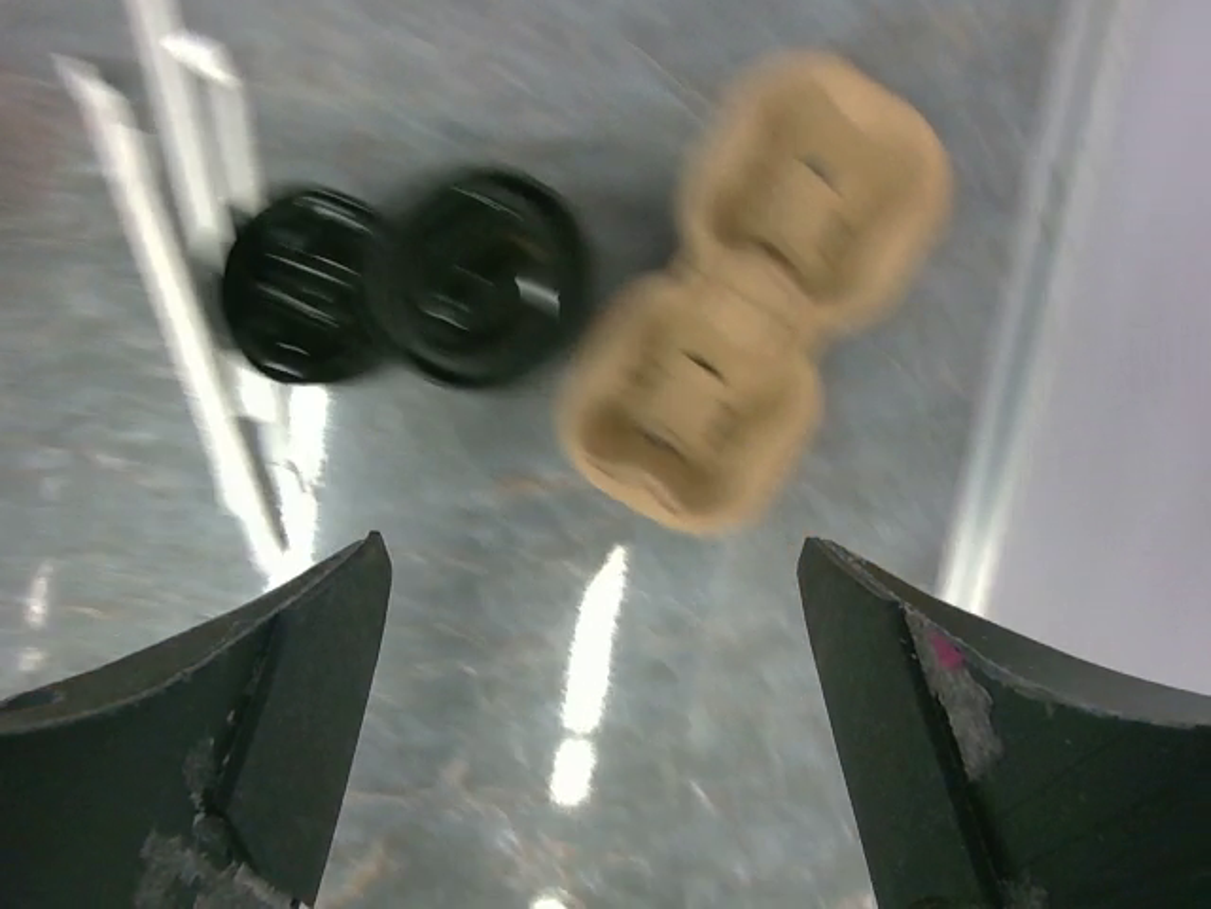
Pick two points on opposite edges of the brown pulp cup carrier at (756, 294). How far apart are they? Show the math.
Physical span ≈ 21.5 cm
Endpoints: (632, 506), (879, 87)
Apparent span = √((879 − 632)² + (506 − 87)²) = 486 px
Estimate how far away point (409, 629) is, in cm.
40.1
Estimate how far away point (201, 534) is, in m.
0.397
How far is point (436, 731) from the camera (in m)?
0.407
